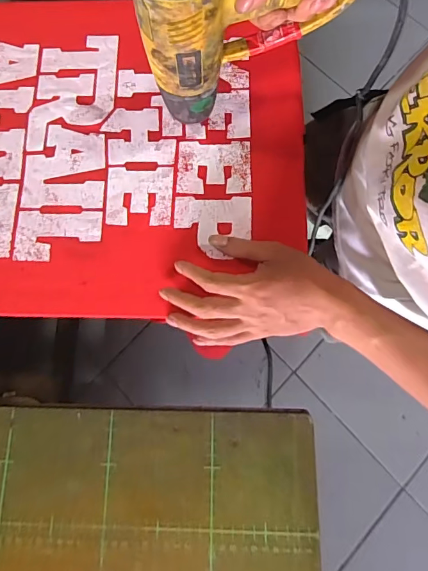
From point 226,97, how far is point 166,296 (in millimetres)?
244

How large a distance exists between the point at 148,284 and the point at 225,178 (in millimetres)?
146

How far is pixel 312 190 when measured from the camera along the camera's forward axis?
670mm

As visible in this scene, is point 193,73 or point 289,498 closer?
point 193,73

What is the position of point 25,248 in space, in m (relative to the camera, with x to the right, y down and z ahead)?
(-0.214, -0.052, 0.492)

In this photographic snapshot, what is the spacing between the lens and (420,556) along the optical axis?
1475mm

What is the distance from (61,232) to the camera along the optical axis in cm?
49.0

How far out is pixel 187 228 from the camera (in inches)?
19.04

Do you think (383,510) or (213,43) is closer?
(213,43)

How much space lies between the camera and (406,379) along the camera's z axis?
1.334 ft

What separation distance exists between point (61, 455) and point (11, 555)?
89 millimetres

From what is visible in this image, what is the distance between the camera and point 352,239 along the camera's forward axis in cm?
52.3

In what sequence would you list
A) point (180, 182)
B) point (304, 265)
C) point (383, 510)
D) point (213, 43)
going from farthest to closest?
point (383, 510) > point (180, 182) > point (304, 265) > point (213, 43)

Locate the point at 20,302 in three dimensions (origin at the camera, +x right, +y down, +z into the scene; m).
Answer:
(-0.211, 0.005, 0.492)

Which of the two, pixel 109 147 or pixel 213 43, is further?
pixel 109 147

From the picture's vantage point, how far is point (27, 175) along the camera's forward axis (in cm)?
49.0

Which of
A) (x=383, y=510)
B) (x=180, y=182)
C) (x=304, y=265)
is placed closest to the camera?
(x=304, y=265)

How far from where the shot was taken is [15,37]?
48.7 centimetres

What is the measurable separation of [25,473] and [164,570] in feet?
0.517

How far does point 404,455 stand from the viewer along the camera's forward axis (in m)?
1.433

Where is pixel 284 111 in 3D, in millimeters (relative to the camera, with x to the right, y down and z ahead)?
(85, -214, 475)

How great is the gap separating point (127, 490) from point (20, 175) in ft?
1.140

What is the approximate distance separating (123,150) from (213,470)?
0.345 m
